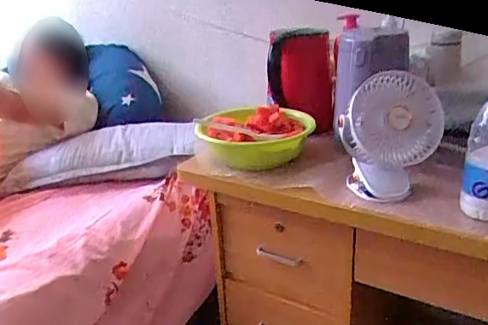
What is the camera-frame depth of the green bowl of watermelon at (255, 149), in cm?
108.5
